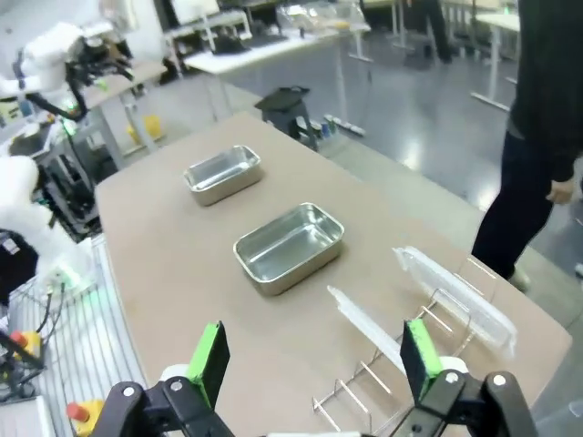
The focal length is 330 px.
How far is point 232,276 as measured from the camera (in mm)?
614

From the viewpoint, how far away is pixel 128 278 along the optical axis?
0.655 metres

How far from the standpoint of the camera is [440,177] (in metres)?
2.041

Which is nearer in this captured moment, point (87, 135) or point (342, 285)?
point (342, 285)

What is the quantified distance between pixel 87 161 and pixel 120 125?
1.422m

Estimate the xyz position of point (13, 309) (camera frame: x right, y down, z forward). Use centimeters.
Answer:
(-95.0, 28.6, 81.5)

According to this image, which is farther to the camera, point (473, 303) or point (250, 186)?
point (250, 186)

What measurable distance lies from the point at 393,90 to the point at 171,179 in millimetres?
2913

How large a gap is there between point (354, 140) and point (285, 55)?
1.027 metres

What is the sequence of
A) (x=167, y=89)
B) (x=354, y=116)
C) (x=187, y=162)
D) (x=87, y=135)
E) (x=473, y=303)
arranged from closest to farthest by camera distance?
1. (x=473, y=303)
2. (x=187, y=162)
3. (x=87, y=135)
4. (x=354, y=116)
5. (x=167, y=89)

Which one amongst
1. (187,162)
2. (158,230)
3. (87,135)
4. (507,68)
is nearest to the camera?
(158,230)

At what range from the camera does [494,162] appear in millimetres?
2058

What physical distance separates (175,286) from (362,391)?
40.2 centimetres

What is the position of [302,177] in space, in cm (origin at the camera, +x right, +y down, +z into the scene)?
(2.7, -11.7, 80.0)

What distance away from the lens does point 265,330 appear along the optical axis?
20.51 inches

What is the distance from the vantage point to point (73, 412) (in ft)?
1.554

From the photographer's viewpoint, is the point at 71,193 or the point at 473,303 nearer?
the point at 473,303

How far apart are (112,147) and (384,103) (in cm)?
240.4

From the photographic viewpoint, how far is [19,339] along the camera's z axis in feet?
2.049

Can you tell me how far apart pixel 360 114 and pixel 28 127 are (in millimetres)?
3072

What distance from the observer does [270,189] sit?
78.5cm

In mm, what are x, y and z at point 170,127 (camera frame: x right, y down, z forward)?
(-1330, -1091, 3372)

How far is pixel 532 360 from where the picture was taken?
381 mm
